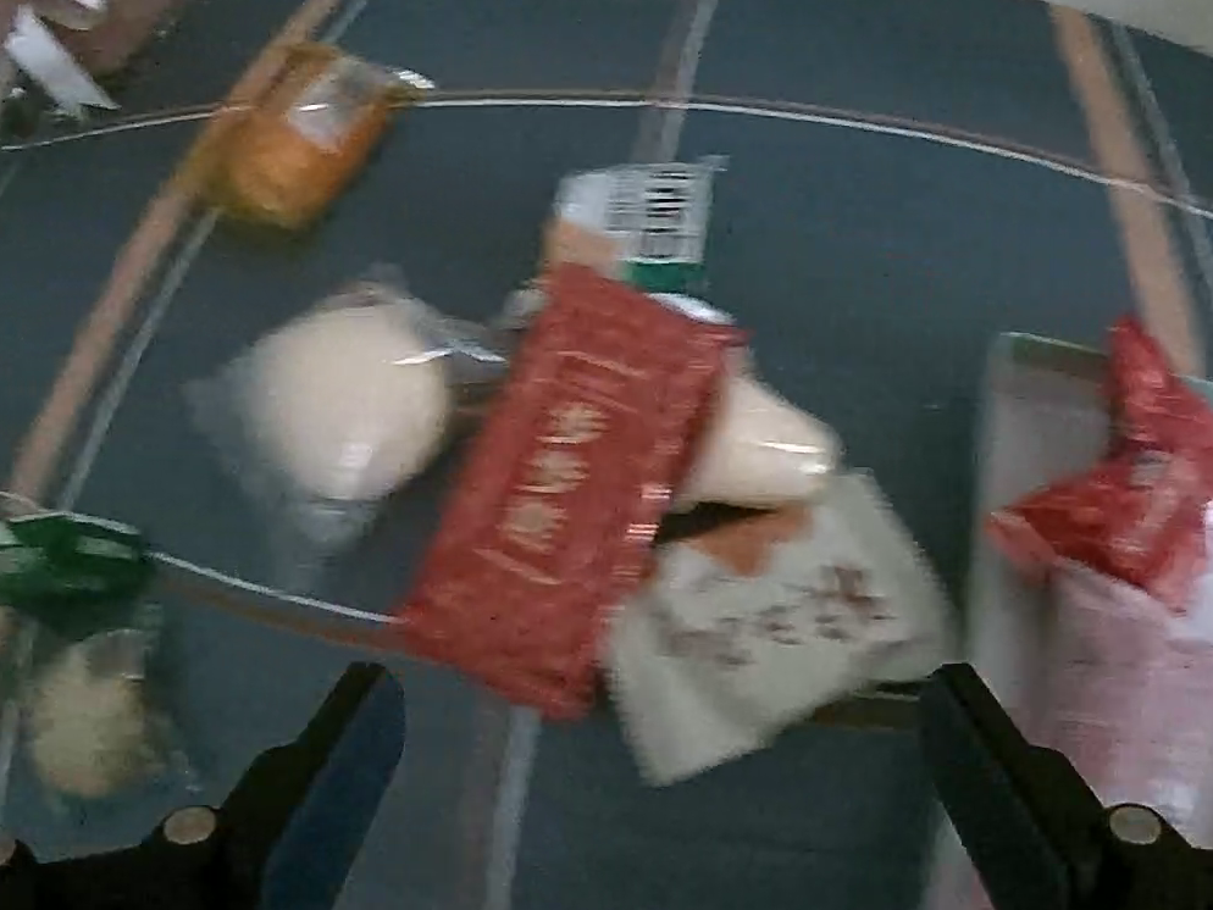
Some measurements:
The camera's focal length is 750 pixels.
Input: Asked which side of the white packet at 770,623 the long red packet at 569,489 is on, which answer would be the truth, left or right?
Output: left
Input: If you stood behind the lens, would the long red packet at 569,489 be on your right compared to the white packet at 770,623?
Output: no
